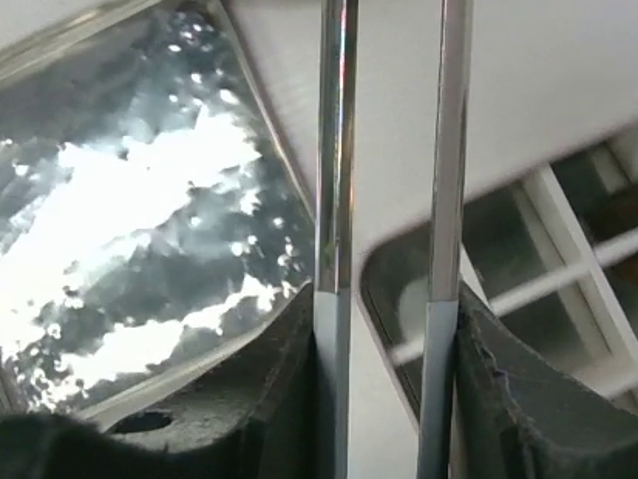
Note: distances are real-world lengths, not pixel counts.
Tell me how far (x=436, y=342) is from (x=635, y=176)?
218mm

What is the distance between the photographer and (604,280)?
25.1 centimetres

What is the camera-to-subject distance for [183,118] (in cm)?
33.8

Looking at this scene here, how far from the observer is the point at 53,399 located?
34.2cm

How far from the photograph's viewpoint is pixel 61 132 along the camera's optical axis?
349 mm

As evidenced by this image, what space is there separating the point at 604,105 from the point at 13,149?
29.4cm

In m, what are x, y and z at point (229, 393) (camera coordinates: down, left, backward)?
(0.020, 0.011, -0.087)

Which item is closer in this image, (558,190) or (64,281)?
(558,190)

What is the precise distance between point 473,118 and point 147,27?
17.0 centimetres

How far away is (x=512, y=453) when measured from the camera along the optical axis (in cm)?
6.2

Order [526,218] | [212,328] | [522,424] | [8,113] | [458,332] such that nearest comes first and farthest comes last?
[522,424] → [458,332] → [526,218] → [212,328] → [8,113]

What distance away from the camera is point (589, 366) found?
0.288 meters

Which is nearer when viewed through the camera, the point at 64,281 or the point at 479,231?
the point at 479,231

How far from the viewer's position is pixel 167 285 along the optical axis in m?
0.334

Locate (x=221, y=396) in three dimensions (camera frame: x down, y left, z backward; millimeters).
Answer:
(19, 12, -86)

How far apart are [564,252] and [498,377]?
0.216 m

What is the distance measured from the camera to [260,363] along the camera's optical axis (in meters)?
0.097

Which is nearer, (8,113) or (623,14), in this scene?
(623,14)

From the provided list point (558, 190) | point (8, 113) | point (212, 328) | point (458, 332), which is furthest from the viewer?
point (8, 113)

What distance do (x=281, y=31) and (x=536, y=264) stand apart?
0.554 ft

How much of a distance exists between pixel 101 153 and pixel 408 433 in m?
0.203

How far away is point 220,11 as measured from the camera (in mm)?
337

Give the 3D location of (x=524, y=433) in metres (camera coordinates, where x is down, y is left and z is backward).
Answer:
(0.019, -0.021, -0.066)
